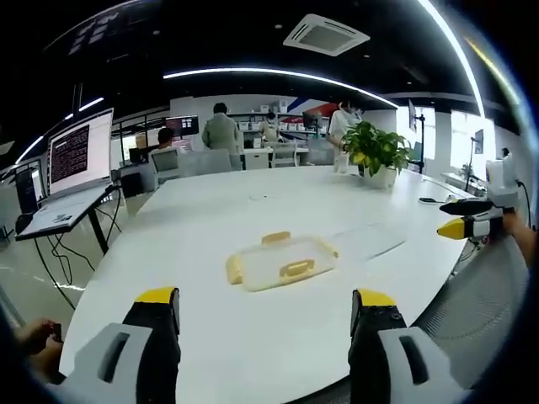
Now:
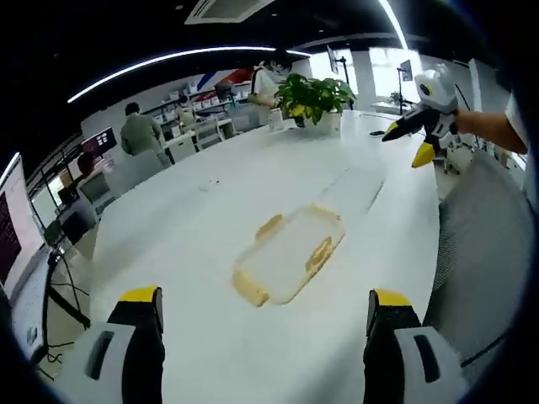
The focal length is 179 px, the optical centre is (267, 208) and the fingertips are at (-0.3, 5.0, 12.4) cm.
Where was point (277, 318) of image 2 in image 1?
[240, 298]
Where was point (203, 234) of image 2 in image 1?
[231, 227]
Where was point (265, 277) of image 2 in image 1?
[251, 269]
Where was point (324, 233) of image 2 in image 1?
[310, 257]
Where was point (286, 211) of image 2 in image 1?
[296, 233]
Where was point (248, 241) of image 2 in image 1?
[256, 242]
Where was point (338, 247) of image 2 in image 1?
[320, 275]
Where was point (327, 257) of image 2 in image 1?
[305, 277]
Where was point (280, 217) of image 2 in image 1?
[288, 235]
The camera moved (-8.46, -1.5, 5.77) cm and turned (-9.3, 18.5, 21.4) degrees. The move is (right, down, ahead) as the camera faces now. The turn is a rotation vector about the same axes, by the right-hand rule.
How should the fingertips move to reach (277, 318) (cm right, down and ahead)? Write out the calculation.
In image 1: (240, 298)
Lens distortion: large, but it has little effect on this depth
Without the rotation = (240, 298) rotated by (9.3, -18.5, -21.4) degrees = (213, 284)
Shift in x = 213 - 277 = -64 px
Pixels from centre = 213 - 267 = -54 px
Depth = (focal length × move right - pixels from centre × move ahead) / shift = (179 × (-8.46) - (-54) × 5.77) / (-64) = (-1514.34 - (-311.58)) / (-64) = -1202.76 / (-64) = 18.8 cm
Right of the camera ≈ 1.3 cm
Down from the camera ≈ 13.4 cm
From the fingertips = (right, down, depth) - fingertips = (1.3, 13.4, 18.8) - (-0.3, 5.0, 12.4) = (1.6, 8.4, 6.4) cm
Between the fingers? no
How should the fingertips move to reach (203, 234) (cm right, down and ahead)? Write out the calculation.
In image 1: (231, 227)
Lens distortion: too large to triangulate
Estimated depth ≈ 34.5 cm
Right of the camera ≈ -13.0 cm
Down from the camera ≈ 5.3 cm
From the fingertips = (right, down, depth) - fingertips = (-13.0, 5.3, 34.5) - (-0.3, 5.0, 12.4) = (-12.7, 0.3, 22.1) cm
Between the fingers? no
